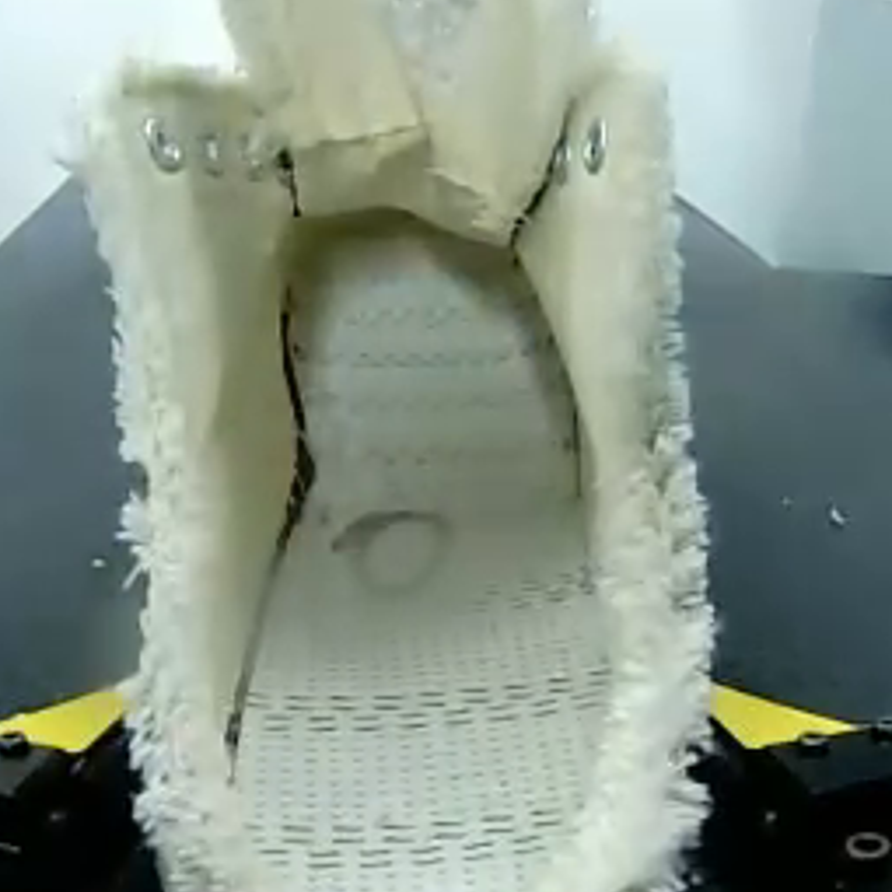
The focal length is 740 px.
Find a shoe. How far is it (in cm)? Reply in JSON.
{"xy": [418, 480], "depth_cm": 16.6}
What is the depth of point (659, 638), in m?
0.08
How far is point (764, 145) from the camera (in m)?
0.31
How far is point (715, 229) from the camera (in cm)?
35.7
